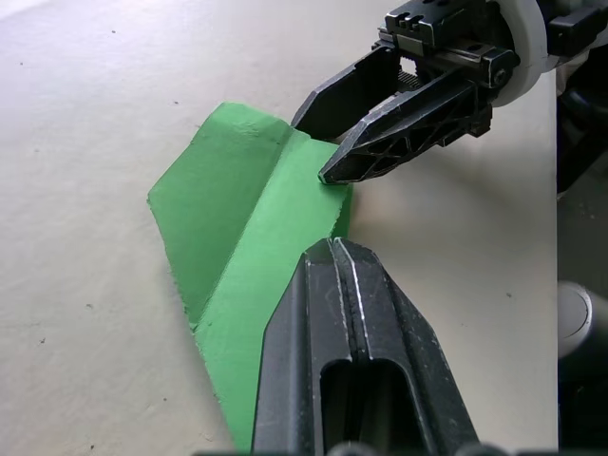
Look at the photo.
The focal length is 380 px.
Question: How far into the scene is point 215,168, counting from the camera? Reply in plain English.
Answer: I'd say 16.0 cm.

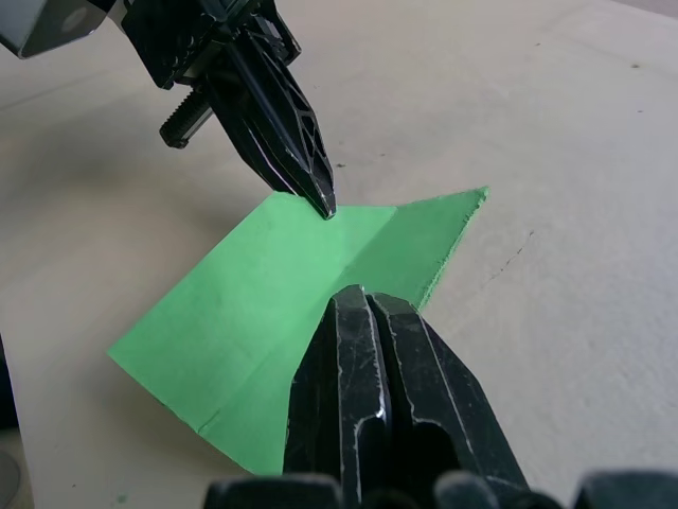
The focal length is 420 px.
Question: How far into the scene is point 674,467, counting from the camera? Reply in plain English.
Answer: I'd say 11.1 cm.

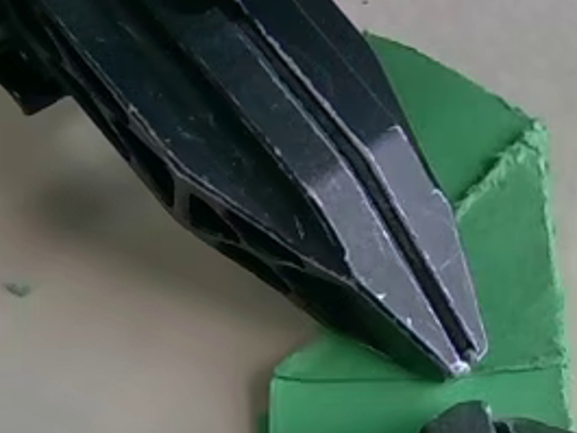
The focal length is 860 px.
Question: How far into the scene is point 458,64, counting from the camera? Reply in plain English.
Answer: I'd say 14.3 cm.

